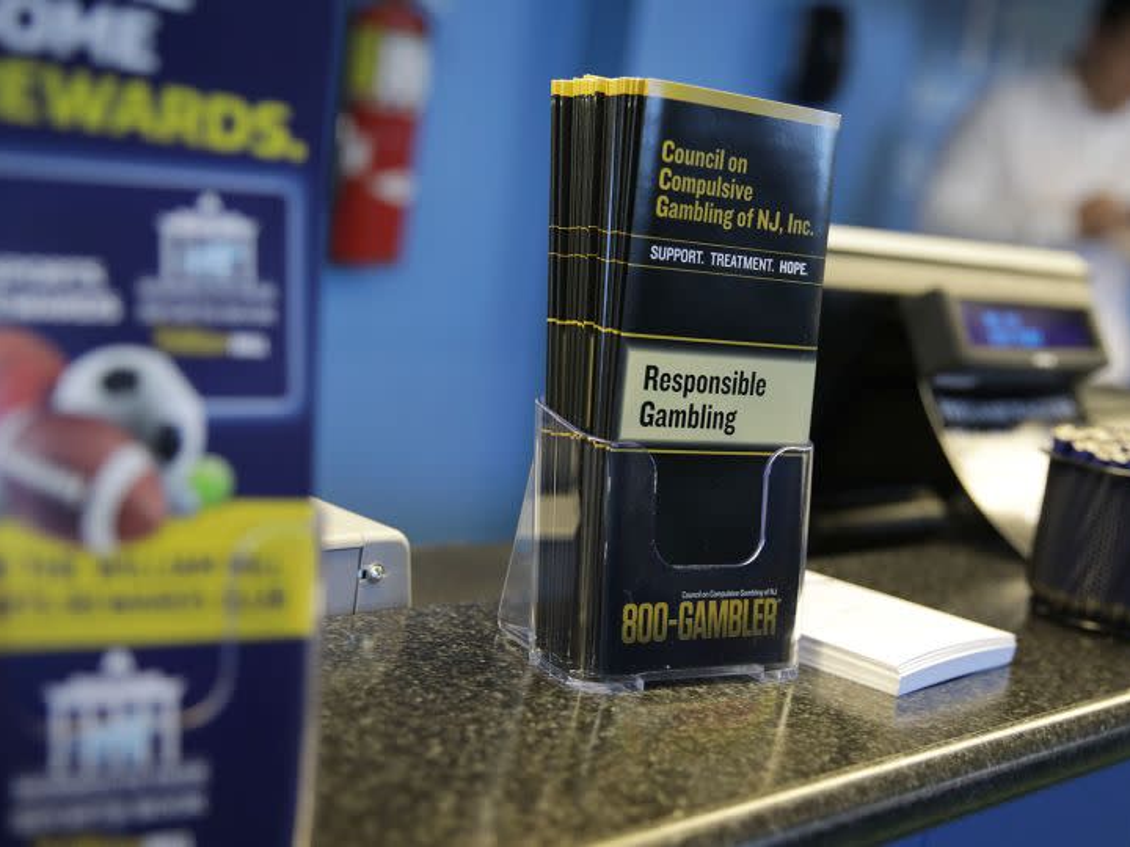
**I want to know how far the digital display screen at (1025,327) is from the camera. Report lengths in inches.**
About 65.1 inches.

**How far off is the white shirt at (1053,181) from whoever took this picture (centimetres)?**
336.8 centimetres from the camera.

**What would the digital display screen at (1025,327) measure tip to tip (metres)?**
I make the digital display screen at (1025,327) about 0.108 metres.

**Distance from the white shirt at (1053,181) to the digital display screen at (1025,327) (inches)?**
That's roughly 70.4 inches.

